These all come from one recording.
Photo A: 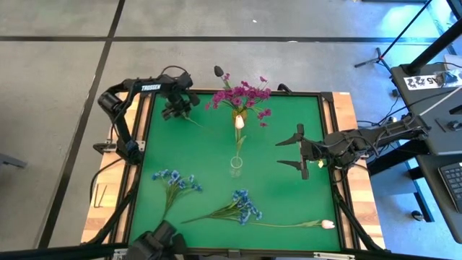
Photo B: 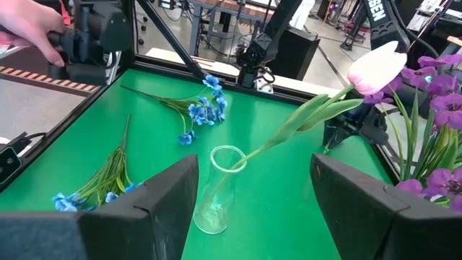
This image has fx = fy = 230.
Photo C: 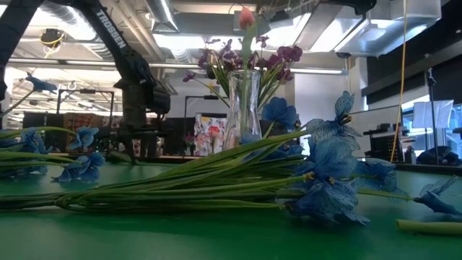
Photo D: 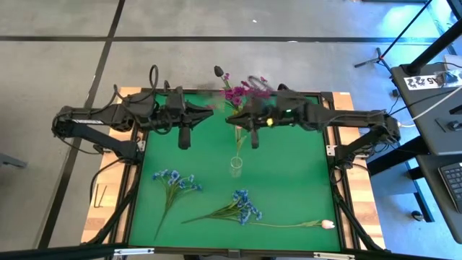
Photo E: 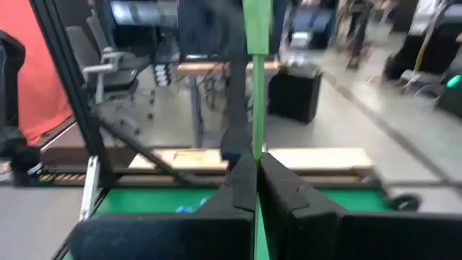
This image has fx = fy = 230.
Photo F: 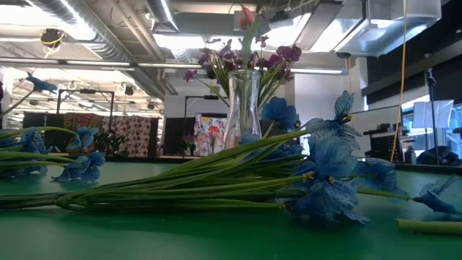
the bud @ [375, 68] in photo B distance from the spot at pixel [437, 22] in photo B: 165in.
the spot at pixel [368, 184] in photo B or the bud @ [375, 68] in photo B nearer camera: The spot at pixel [368, 184] in photo B.
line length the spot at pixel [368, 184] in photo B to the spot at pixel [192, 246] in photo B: 13in.
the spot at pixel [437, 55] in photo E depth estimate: 122in.
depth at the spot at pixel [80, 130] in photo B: 18in.
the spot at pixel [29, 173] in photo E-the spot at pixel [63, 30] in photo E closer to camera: The spot at pixel [63, 30] in photo E.
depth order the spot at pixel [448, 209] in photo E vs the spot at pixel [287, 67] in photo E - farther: The spot at pixel [287, 67] in photo E.
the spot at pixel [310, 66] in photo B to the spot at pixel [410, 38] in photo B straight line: 123in.
